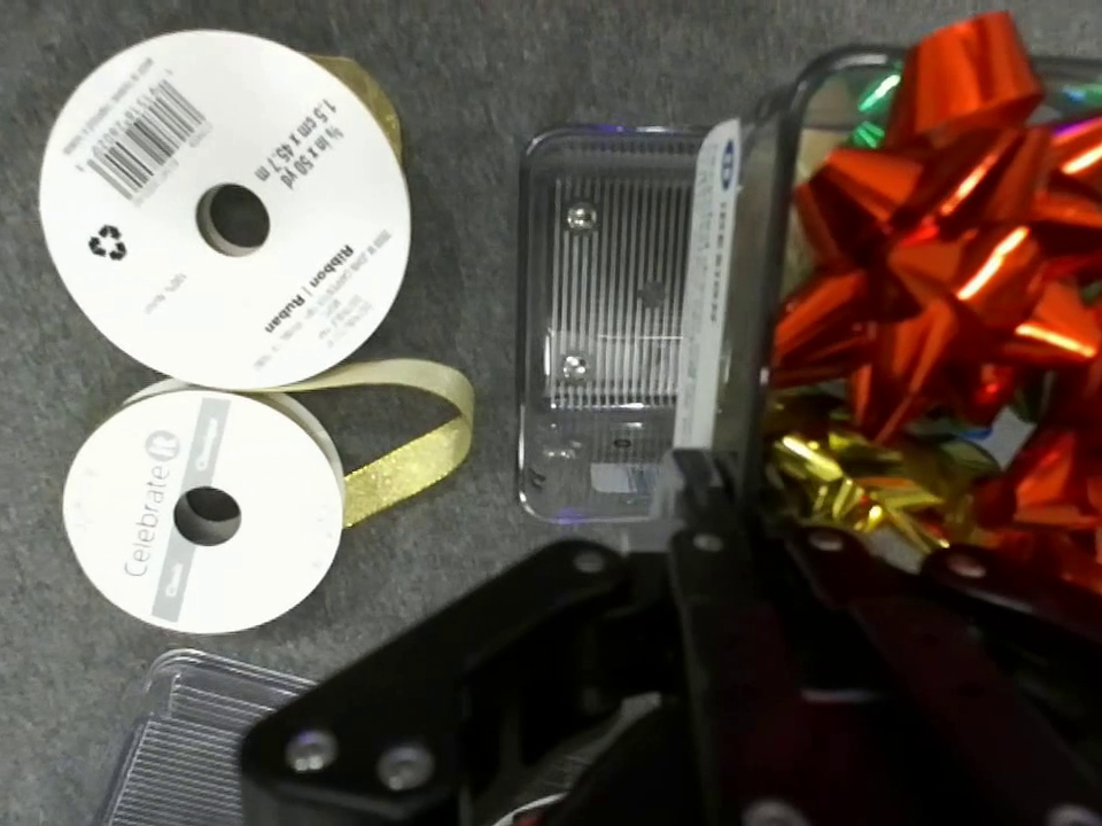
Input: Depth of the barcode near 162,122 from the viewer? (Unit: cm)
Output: 23 cm
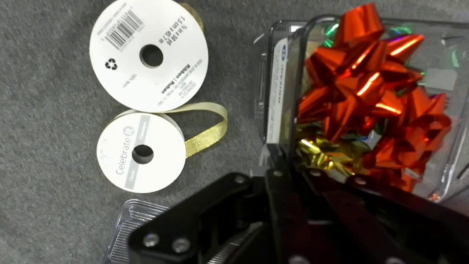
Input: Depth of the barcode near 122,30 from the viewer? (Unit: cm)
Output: 22 cm
